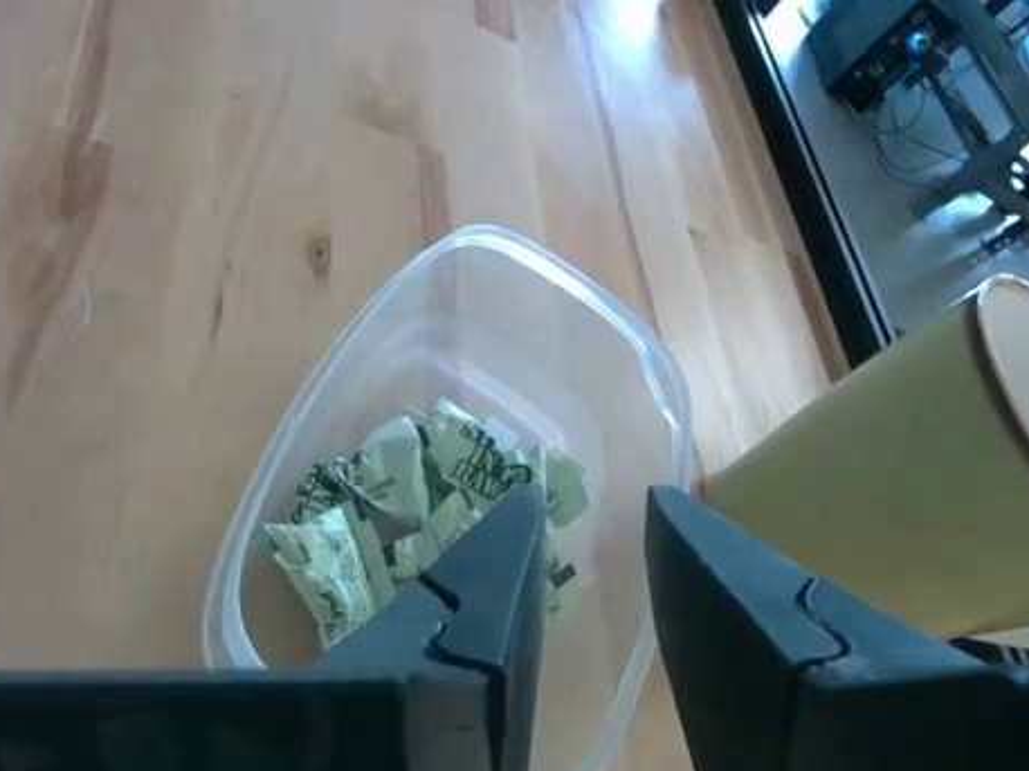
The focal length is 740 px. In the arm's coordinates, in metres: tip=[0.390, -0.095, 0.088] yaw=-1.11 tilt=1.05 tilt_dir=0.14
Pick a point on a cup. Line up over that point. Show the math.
Cup: at (973, 486)
Going straight down, the gripper lands at: (385, 677)
Error right in the picture ~ 0.113 m
Error up in the picture ~ 0.038 m
Picture right, in the arm's axes = (cos(yaw), sin(yaw)) = (cos(-1.11), sin(-1.11)) = (0.445, -0.896)
Picture up, in the arm's axes = (-sin(yaw), cos(yaw)) = (0.896, 0.445)
Move = error right * picture right + error up * picture up = 0.113 * (0.445, -0.896) + 0.038 * (0.896, 0.445) = (0.084, -0.084) m
New position = tip + move = (0.390, -0.095) + (0.084, -0.084) = (0.474, -0.179) m
Distance to move = sqrt(0.084**2 + (-0.084)**2) = 0.119 m
Lined up before the move (within 0.02 m)? 0.119 >= 0.02, so no
